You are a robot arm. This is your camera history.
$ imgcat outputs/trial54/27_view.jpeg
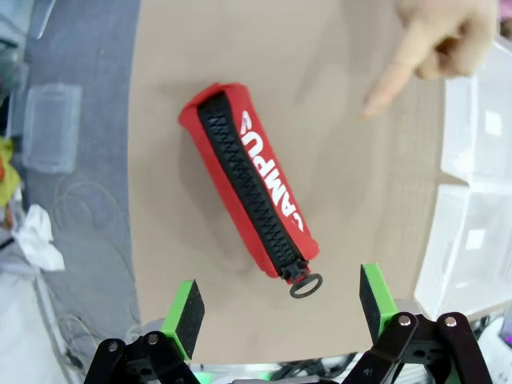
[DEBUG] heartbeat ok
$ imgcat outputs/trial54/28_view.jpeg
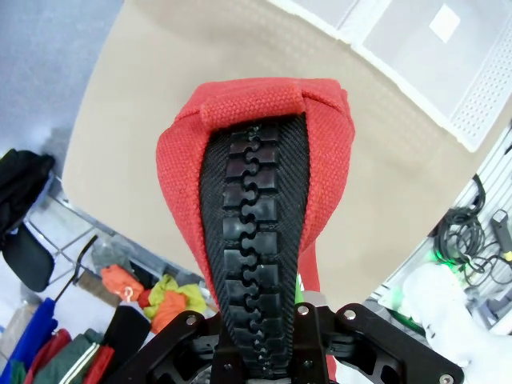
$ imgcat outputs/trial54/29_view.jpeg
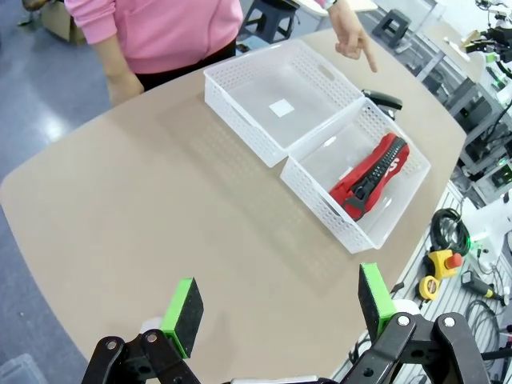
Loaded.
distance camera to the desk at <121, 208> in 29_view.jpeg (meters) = 0.414
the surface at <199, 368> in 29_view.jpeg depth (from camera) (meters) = 0.348
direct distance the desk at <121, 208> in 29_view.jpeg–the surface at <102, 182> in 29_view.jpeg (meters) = 0.057
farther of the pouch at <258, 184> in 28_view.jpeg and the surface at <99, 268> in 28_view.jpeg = surface at <99, 268> in 28_view.jpeg
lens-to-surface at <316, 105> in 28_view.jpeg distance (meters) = 0.085
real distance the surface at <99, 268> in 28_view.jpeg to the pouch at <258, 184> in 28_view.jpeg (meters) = 1.766
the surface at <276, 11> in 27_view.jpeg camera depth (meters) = 0.300
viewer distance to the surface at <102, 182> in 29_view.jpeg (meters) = 0.422
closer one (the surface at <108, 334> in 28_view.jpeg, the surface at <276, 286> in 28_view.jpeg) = surface at <276, 286> in 28_view.jpeg
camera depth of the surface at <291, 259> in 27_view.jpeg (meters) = 0.269
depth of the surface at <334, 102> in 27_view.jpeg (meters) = 0.335
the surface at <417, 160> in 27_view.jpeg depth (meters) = 0.368
